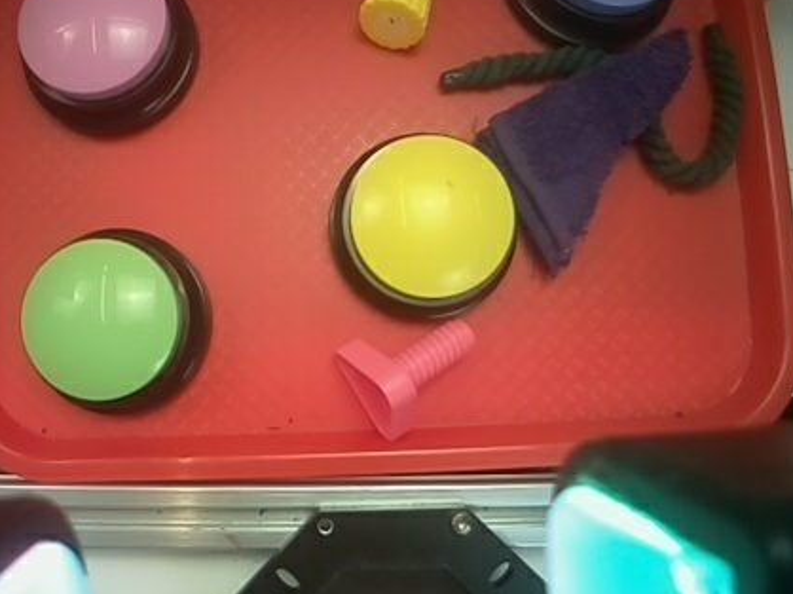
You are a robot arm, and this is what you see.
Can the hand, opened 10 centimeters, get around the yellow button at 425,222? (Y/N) Y
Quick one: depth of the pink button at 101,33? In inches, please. Around 10.8 inches
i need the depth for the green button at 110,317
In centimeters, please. Around 26.3 centimeters
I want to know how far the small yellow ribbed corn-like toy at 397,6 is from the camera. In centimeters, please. Around 28.7 centimeters
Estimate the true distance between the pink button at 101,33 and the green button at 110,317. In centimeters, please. Around 12.9 centimeters
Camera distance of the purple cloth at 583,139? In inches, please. Around 11.4 inches
